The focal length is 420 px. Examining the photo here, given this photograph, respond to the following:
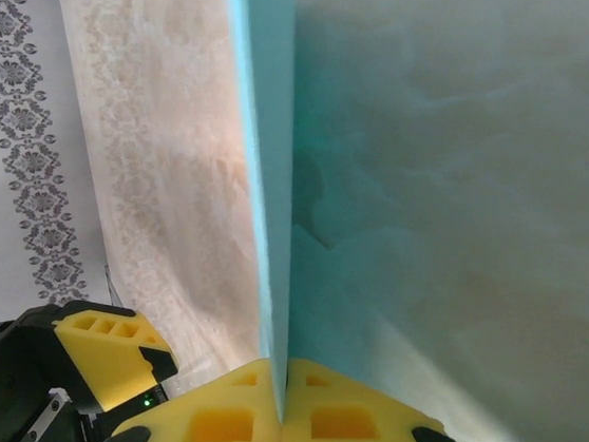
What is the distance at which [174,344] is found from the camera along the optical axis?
1.109 ft

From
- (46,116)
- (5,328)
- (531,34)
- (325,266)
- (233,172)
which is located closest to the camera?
(531,34)

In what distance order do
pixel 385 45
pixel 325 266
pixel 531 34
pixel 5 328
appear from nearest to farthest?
pixel 531 34 → pixel 385 45 → pixel 325 266 → pixel 5 328

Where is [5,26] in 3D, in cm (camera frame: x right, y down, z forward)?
(-36.4, -24.5, 50.8)

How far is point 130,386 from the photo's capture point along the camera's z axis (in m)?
0.212

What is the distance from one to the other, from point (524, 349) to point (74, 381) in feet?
0.723

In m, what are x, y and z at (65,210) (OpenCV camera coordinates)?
(-0.342, -0.016, 0.608)

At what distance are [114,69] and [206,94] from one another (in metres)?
0.188

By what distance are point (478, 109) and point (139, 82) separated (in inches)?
9.51

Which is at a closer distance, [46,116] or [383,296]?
[383,296]

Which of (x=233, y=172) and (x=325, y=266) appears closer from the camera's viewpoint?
(x=325, y=266)

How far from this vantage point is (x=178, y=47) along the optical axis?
19.3cm

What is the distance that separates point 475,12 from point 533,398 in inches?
2.77

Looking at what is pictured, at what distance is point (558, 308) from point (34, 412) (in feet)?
0.791

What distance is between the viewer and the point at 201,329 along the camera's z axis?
258 mm

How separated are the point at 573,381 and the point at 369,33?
3.09 inches

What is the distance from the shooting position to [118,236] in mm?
480

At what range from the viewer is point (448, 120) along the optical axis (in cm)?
8.1

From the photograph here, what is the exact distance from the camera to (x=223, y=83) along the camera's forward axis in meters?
0.161

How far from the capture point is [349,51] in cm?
9.9

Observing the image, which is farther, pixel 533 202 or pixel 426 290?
pixel 426 290

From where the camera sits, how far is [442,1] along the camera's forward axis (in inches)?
3.01

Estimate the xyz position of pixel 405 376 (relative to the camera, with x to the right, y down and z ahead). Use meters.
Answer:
(0.028, 0.040, 0.106)
